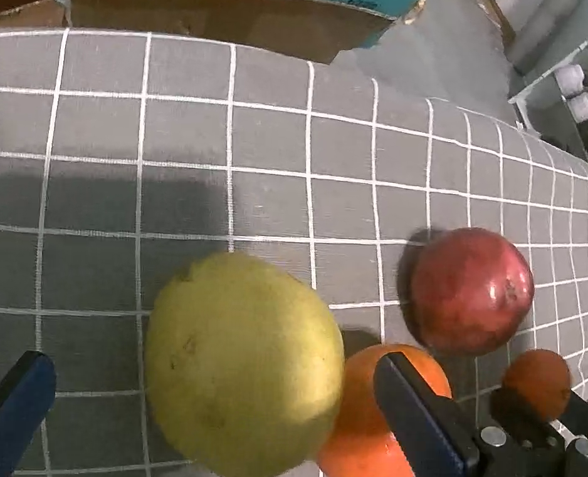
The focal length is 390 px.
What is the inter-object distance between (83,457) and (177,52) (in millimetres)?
182

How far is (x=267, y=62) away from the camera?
0.18m

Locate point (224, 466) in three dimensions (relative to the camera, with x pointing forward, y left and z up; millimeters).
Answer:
(101, 18, -70)

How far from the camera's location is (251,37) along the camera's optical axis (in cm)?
35.9

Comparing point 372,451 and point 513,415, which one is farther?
point 513,415

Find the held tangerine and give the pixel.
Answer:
[538, 384]

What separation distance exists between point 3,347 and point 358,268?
6.52 inches

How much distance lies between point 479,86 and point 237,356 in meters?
1.17

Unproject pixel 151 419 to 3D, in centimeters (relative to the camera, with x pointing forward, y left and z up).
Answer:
(13.3, 5.4, -7.3)

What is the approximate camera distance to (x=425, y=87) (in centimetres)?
85.7

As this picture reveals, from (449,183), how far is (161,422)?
0.21 meters

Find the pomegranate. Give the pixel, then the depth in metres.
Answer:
(469, 300), 0.161 metres

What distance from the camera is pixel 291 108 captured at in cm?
18.4

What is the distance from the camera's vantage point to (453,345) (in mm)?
174

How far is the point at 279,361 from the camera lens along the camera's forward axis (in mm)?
102

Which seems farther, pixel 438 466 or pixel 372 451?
pixel 372 451

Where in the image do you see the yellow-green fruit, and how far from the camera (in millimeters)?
[244,369], 99 millimeters

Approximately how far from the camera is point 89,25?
0.898 feet

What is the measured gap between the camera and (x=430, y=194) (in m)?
0.22

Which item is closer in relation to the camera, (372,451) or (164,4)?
(372,451)
